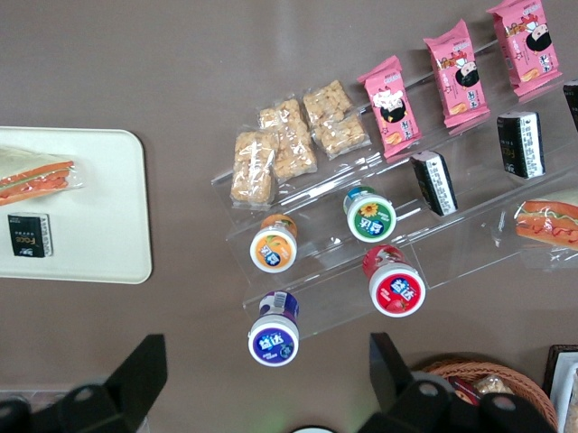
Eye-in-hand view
Measured point to point, the tray at pixel 99,198 and the orange-lidded bottle at pixel 274,244 are 35.7 cm apart.
For the tray at pixel 99,198 versus the orange-lidded bottle at pixel 274,244, the deeper object is the tray.
The black packet at pixel 433,182 has a width of 3.7 cm.
Tip to tip, the black packet at pixel 433,182 measures about 8.3 cm.
Side to side, the width of the orange-lidded bottle at pixel 274,244 is about 5.2 cm.
From where the picture was taken, the blue-lidded bottle at pixel 274,336 is about 37.1 cm away.
The camera is separated from the green gum at pixel 370,216 by 39.8 cm.
